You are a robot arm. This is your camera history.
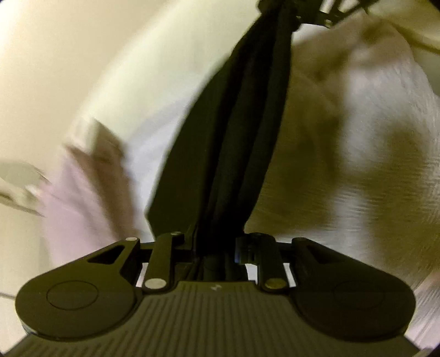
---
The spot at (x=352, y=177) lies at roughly 24 cm from the camera.
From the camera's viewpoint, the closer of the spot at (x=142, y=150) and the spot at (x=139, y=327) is the spot at (x=139, y=327).
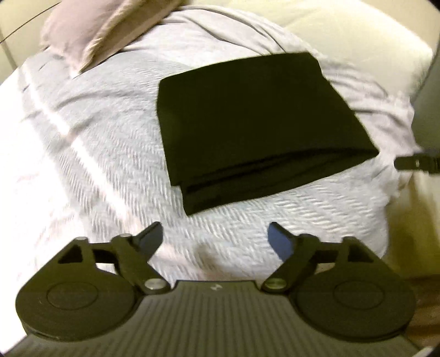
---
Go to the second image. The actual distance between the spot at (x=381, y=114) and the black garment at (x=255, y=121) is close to 32 cm.
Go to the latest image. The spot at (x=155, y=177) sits 28 cm from the camera.
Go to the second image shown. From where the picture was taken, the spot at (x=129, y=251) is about 8 cm away.
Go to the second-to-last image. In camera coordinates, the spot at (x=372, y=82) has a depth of 23 cm.
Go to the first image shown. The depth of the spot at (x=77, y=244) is 50 cm.
